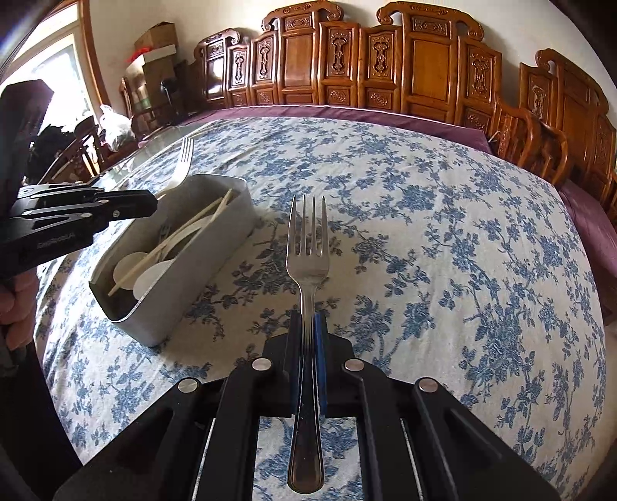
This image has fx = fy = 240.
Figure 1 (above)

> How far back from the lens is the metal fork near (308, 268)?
about 15 centimeters
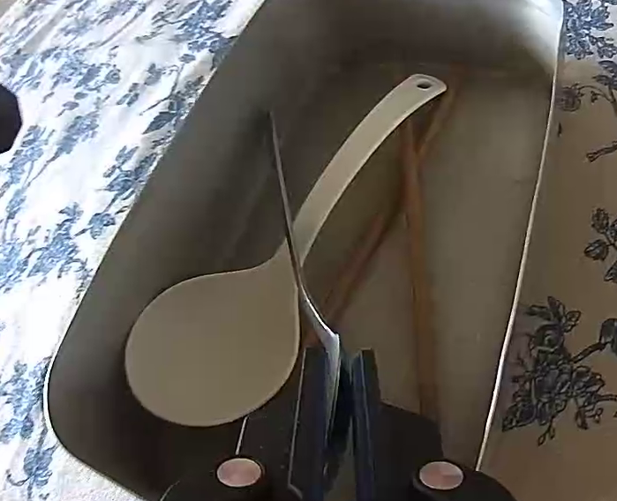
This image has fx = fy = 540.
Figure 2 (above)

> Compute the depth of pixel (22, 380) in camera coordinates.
about 22 centimeters
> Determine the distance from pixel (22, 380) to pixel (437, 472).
about 21 centimeters
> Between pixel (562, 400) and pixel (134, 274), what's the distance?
about 14 centimeters
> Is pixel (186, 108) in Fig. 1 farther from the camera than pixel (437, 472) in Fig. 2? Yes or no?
yes
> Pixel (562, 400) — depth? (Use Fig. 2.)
about 15 centimeters
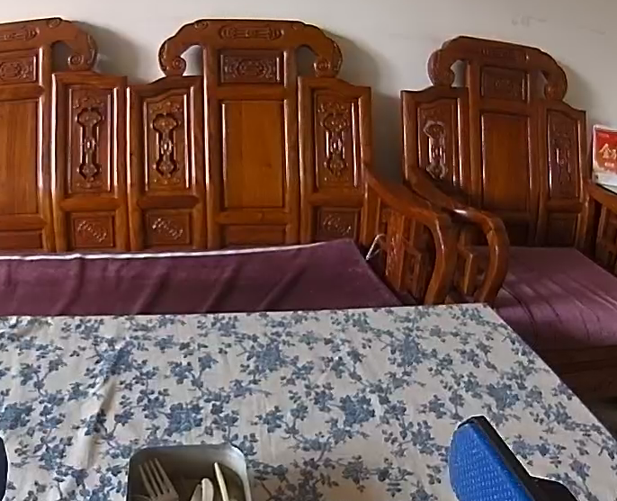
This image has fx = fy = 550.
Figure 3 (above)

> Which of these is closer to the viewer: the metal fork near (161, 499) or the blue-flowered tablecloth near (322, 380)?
the metal fork
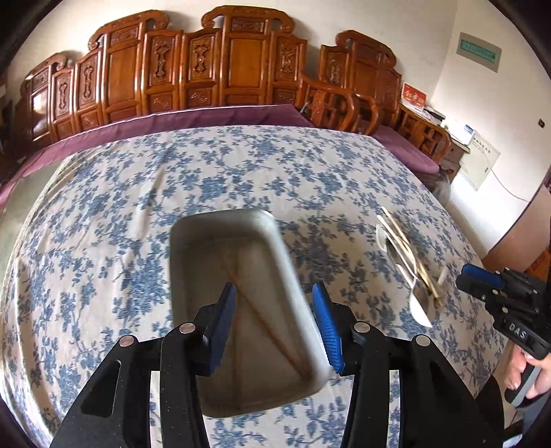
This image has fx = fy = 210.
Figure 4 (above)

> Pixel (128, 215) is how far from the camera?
about 28 centimeters
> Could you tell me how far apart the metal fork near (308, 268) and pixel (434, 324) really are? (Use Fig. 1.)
about 12 centimeters
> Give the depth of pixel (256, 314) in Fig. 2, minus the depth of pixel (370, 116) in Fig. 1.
-68 centimeters
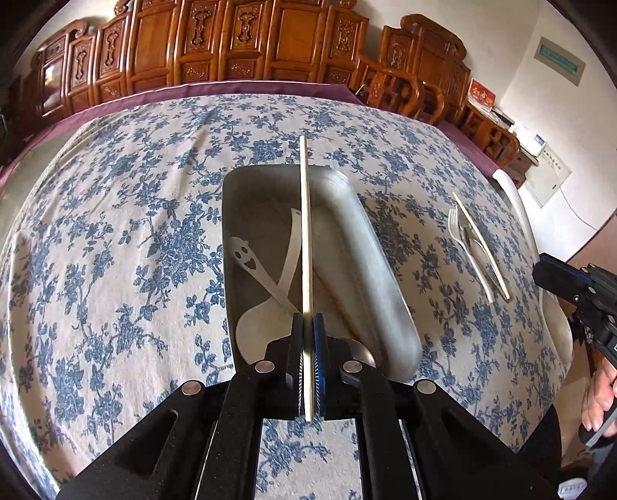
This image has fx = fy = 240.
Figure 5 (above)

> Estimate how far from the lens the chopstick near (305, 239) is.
about 15 centimeters
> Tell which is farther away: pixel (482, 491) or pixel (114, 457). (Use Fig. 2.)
pixel (114, 457)
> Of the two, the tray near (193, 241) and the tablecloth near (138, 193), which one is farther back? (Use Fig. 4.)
the tablecloth
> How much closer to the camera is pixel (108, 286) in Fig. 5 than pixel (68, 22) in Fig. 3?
121 centimeters
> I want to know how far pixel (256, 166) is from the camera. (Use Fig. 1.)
about 39 centimeters
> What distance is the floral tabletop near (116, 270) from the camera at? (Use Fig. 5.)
about 18 centimeters
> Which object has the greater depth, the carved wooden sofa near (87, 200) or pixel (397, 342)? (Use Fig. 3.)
the carved wooden sofa near (87, 200)
